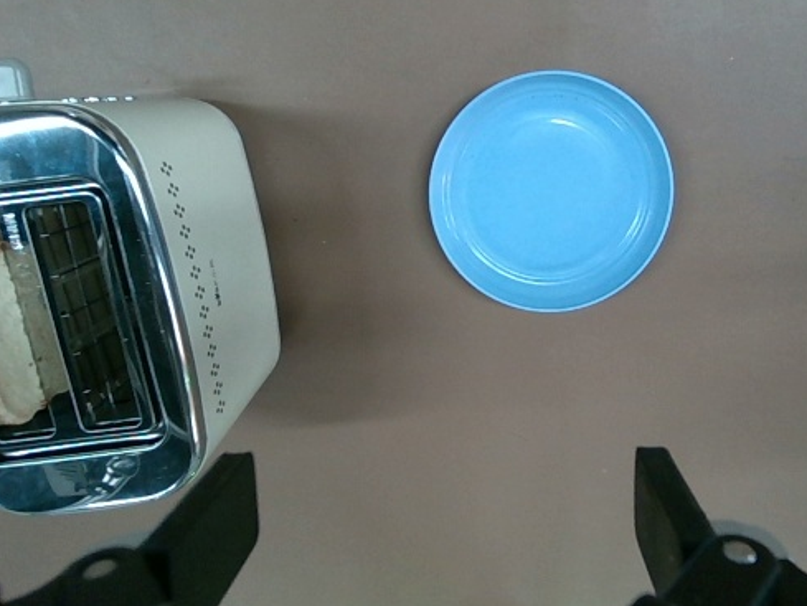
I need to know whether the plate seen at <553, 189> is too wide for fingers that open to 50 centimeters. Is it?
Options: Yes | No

No

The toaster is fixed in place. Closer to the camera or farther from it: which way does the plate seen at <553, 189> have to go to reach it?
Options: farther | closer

closer

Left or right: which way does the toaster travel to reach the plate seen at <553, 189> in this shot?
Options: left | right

right

